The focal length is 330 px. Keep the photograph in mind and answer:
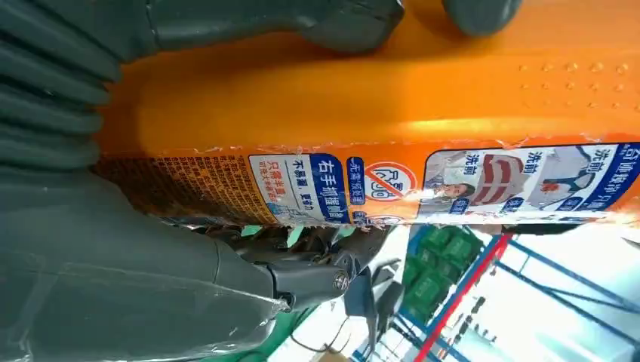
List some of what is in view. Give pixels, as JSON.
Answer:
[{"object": "bottle", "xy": [378, 99]}]

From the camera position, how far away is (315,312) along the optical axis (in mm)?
765
